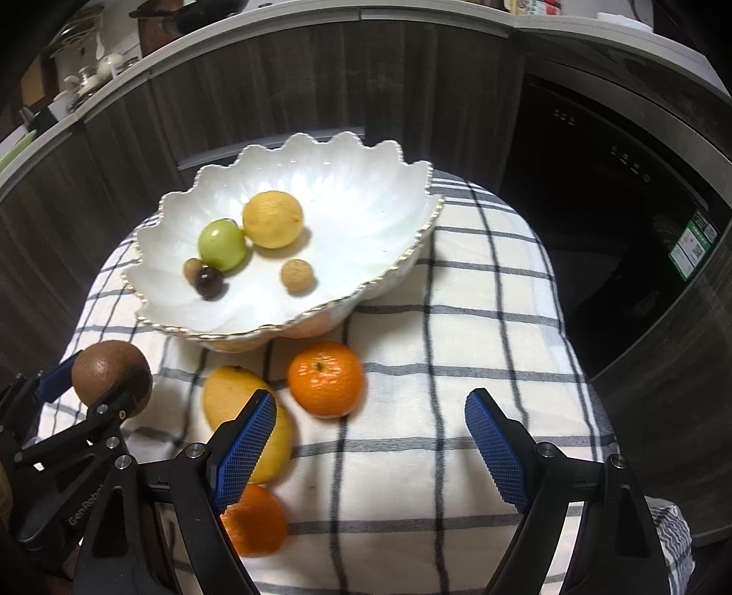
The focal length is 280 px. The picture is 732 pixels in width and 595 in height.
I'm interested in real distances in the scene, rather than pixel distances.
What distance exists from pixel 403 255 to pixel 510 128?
0.726m

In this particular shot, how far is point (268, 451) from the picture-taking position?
13.6 centimetres

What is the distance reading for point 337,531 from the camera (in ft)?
0.426

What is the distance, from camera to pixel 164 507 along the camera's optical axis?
0.386 feet

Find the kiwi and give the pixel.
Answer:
[109,377]

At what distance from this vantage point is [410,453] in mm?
159

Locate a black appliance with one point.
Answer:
[603,219]

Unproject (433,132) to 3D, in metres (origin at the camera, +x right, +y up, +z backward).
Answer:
(0.172, 0.493, -0.631)

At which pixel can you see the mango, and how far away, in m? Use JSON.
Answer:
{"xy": [228, 398], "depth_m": 0.147}

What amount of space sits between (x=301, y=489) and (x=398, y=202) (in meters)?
0.246

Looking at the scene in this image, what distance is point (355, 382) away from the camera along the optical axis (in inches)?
6.33

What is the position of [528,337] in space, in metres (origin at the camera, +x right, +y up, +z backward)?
(0.128, -0.018, -0.202)

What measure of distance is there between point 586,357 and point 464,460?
45.0 centimetres

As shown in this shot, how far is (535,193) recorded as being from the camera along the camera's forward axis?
1.805 ft

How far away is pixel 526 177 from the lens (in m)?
0.570

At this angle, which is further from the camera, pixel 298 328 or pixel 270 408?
pixel 298 328

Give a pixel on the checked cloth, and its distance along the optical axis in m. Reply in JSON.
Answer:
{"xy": [481, 320], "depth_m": 0.214}

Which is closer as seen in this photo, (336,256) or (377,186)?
(336,256)

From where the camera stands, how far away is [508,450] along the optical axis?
7.4 centimetres

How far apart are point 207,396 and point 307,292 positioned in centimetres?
11.5

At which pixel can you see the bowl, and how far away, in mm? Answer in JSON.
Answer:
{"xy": [366, 214], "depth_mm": 277}

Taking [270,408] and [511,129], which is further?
[511,129]
